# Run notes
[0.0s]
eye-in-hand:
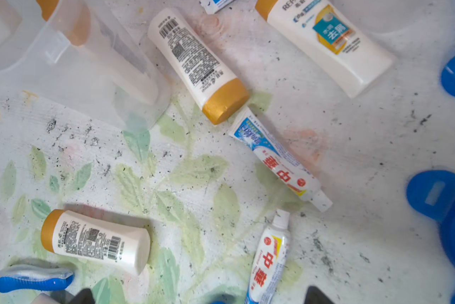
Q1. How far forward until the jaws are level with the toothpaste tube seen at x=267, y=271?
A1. 2.8 inches

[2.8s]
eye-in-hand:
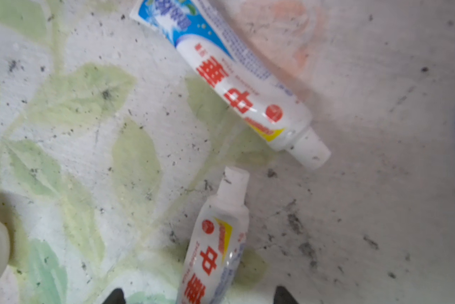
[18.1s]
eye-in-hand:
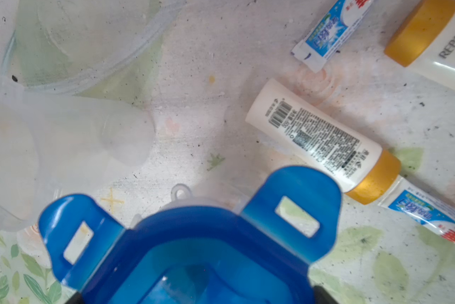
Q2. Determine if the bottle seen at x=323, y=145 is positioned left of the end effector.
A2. No

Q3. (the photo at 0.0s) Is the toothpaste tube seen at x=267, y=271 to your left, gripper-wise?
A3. No

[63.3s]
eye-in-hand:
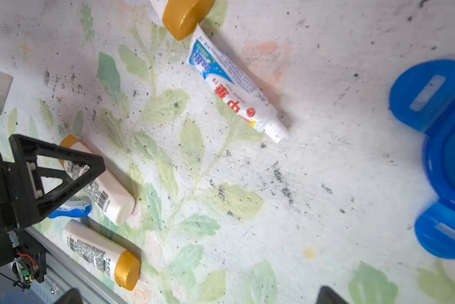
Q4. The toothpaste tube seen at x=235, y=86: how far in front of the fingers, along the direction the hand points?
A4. 4.7 inches

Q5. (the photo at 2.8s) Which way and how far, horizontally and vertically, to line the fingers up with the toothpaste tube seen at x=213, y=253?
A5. Right by 0.3 inches and up by 0.3 inches

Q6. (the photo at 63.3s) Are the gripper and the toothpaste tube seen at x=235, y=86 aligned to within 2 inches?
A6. No

